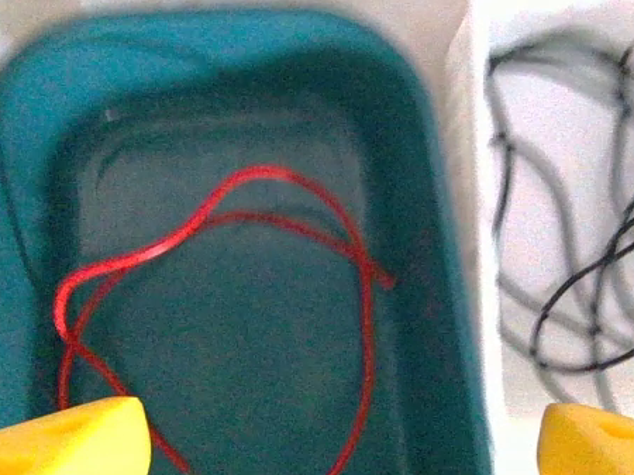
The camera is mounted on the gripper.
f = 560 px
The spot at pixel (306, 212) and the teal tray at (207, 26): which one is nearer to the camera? The teal tray at (207, 26).
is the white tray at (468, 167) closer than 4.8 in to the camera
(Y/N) N.
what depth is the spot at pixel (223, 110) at Roughly 10.1 in from the viewpoint.
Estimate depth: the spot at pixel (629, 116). 11.5 in.
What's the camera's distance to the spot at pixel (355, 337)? Somewhere near 10.0 in.
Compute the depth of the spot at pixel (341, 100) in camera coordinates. Depth: 10.1 in.
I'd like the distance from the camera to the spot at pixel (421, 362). 9.2 in, roughly.
